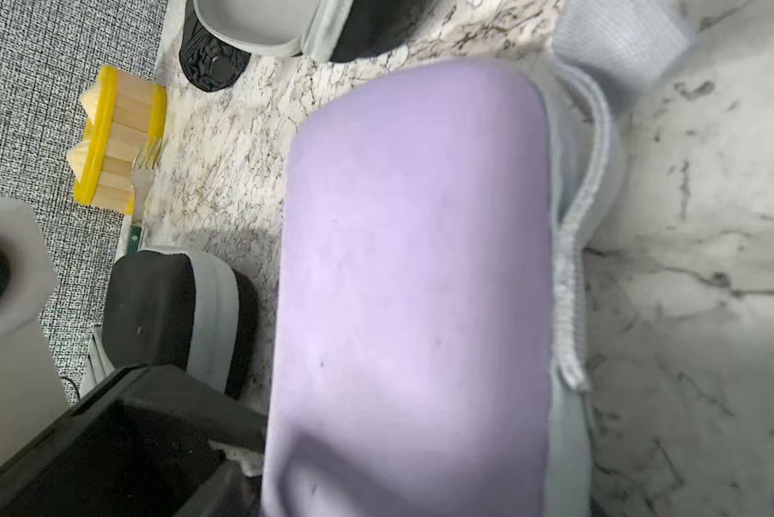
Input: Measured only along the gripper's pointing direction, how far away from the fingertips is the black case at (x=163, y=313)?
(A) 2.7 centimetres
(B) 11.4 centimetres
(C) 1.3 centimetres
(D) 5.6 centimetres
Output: B
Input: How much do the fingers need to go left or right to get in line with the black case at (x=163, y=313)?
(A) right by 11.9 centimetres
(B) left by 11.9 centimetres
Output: B
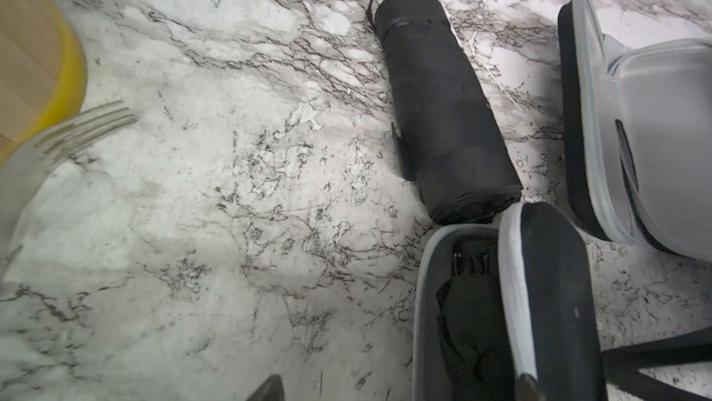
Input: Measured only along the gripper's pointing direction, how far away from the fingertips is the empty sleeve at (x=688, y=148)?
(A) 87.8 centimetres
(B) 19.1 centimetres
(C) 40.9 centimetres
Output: B
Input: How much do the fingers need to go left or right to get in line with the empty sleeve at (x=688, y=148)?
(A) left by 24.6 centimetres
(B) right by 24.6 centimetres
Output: B
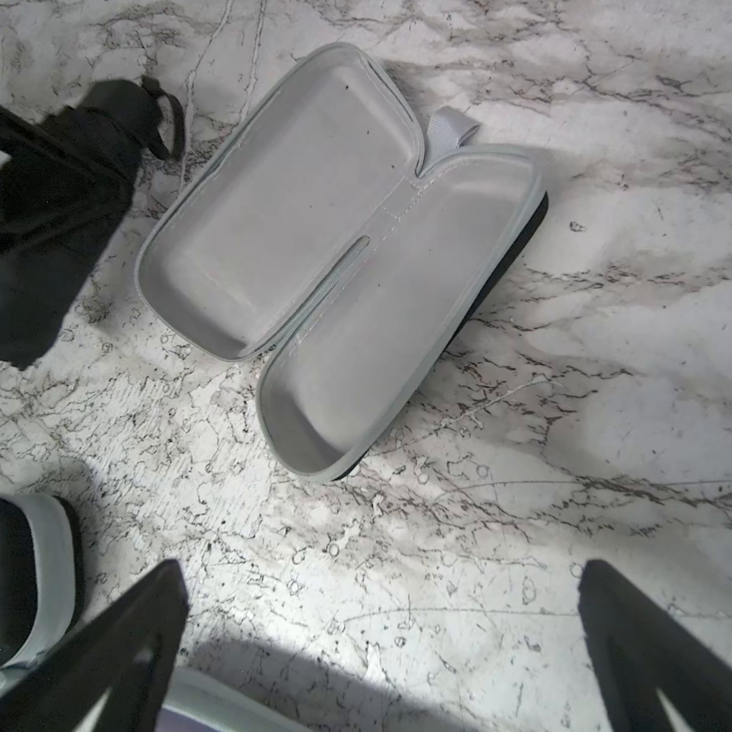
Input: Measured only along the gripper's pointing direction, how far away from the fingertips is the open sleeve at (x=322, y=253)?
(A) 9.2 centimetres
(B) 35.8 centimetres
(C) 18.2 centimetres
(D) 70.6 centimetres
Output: C
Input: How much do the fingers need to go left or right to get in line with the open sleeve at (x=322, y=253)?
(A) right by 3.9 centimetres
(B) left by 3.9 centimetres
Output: B
